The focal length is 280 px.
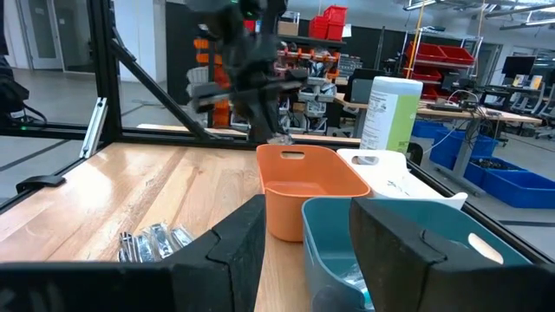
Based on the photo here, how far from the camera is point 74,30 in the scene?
451.2 centimetres

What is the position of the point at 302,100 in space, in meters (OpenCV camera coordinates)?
(0.194, -0.472, 2.360)

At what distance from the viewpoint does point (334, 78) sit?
7.703 feet

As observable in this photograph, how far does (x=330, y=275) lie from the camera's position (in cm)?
22.1

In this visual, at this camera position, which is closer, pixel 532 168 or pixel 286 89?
pixel 286 89

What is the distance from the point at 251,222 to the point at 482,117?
9.869 ft

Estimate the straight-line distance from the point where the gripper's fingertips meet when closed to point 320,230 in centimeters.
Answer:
25.4

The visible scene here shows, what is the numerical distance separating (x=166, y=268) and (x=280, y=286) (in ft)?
1.005

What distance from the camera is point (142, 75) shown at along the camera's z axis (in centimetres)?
65.4

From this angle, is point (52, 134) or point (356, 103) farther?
point (356, 103)

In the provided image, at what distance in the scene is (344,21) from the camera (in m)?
2.085

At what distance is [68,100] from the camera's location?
131.70 inches

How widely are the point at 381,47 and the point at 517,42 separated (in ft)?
8.032

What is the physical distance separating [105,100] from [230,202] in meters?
0.408

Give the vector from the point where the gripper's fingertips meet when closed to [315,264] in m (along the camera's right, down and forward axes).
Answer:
(0.021, 0.075, 0.135)

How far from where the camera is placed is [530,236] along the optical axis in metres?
2.089

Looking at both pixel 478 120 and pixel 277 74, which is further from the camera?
pixel 478 120

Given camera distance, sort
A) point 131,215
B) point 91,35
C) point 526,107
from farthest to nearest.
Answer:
point 526,107 > point 91,35 > point 131,215

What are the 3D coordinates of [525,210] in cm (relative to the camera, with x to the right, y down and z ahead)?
(220.1, 47.4, 248.8)

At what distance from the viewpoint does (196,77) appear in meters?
2.688

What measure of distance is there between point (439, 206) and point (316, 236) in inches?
6.32

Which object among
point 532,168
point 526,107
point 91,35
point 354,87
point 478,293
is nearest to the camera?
point 478,293

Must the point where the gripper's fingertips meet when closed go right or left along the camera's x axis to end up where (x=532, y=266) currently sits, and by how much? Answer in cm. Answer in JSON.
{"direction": "right", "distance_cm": 2.3}

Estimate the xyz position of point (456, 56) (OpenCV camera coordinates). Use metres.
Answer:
(2.078, -1.176, 3.259)

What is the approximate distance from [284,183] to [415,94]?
0.351m

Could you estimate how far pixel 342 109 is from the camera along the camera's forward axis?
2601 millimetres

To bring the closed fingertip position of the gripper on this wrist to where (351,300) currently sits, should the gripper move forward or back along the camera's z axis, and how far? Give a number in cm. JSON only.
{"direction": "forward", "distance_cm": 10.6}
